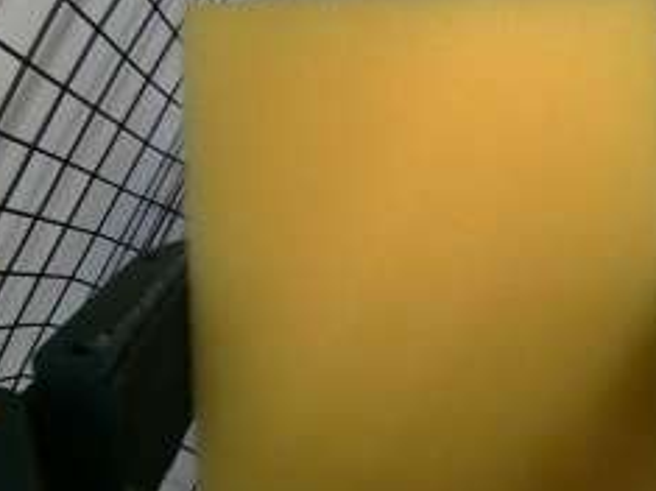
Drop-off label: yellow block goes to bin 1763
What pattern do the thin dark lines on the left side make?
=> They cross each other to form a grid.
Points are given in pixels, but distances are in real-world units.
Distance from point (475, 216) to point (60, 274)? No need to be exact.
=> 5 in
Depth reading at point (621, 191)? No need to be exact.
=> 3 in
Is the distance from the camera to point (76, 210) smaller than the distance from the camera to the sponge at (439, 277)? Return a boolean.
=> false
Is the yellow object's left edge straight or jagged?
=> Fairly straight
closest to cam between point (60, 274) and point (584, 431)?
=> point (584, 431)
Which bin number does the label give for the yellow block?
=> Bin 1763
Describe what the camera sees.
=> A large, plain yellow surface is very close to the camera and fills most of the view. To its left are a dark, blocky part and a black wire mesh, with a pale grey-white background behind the mesh.
